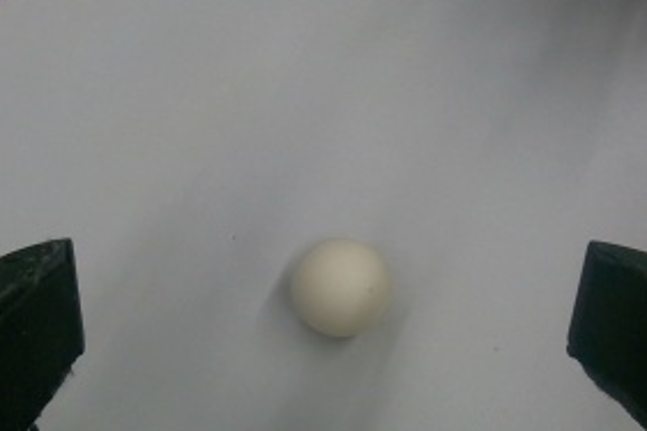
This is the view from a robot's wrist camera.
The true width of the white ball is 4 centimetres.
